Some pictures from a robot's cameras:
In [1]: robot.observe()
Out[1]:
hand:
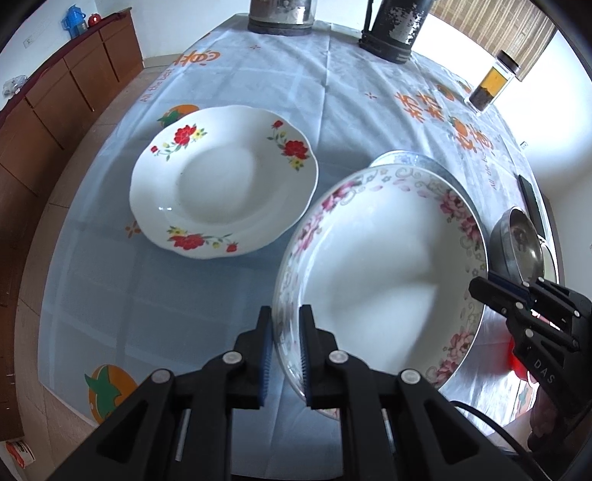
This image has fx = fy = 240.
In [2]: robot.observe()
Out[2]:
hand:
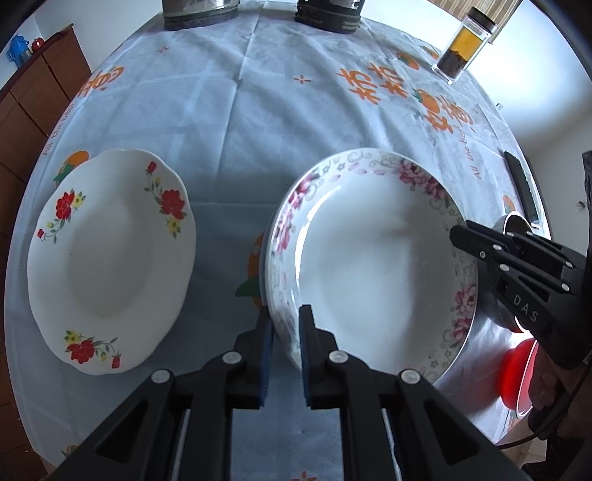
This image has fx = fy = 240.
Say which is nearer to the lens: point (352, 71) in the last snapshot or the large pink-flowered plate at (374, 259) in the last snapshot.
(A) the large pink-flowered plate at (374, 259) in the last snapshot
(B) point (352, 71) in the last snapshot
A
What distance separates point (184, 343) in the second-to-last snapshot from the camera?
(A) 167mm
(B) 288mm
A
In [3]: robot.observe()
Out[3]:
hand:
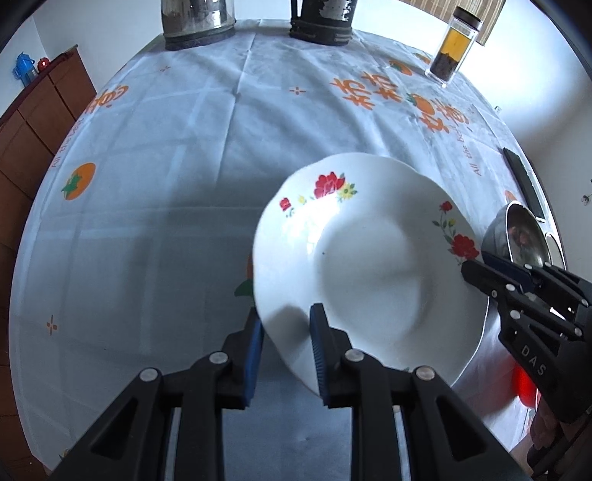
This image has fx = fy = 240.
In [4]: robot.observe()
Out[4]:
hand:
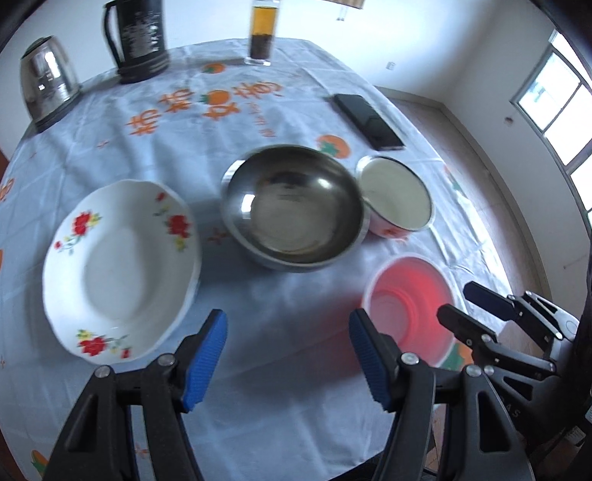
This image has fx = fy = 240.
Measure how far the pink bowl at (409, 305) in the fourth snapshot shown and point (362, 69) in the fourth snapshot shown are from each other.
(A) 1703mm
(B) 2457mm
B
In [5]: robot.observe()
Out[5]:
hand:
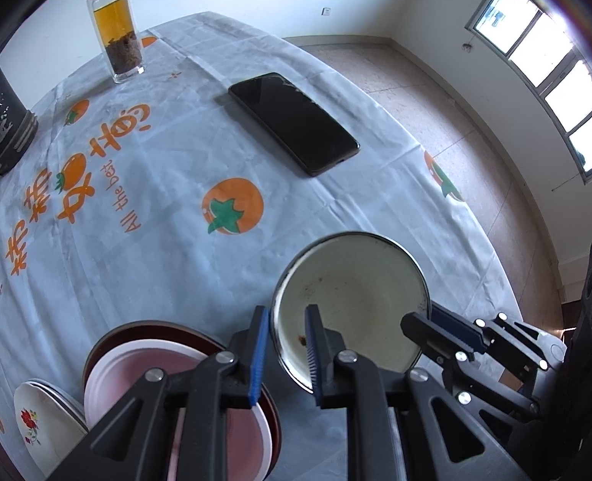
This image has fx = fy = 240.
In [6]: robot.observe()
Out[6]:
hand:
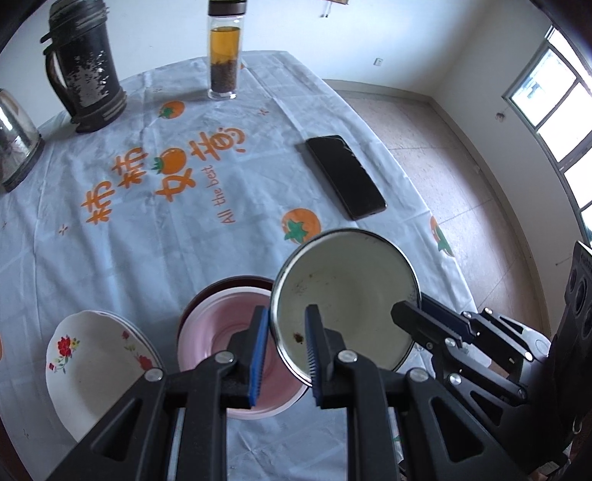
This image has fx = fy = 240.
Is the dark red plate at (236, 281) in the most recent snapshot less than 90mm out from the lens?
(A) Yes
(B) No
B
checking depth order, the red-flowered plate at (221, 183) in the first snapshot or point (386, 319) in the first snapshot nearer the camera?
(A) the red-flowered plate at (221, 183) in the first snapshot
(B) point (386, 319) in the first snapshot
B
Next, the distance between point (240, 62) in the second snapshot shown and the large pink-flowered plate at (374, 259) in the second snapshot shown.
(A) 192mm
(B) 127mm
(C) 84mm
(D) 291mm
D
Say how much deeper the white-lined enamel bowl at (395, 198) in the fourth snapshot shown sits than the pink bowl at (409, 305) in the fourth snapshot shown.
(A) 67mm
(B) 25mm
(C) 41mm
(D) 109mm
A
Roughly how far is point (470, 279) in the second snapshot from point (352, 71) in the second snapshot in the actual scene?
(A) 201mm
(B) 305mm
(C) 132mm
B
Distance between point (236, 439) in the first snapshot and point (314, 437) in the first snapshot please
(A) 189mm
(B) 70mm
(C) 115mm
B
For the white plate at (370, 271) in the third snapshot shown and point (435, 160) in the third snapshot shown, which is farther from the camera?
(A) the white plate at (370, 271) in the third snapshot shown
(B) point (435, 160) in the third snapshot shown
B
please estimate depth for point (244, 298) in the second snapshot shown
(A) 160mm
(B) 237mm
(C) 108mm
A
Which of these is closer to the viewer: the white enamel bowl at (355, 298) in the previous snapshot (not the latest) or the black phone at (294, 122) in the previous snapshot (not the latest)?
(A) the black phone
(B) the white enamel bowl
B
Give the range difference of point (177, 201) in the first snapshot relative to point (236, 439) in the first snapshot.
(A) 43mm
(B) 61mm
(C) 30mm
B
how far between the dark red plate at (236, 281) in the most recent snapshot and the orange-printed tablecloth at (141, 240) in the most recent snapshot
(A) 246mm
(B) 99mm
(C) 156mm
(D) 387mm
C
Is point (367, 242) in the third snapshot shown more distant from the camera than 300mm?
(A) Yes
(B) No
B
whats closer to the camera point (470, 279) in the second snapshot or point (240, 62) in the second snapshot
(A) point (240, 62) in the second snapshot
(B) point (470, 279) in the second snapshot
B
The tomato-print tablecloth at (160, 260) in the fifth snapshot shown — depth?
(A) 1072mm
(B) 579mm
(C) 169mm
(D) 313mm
C
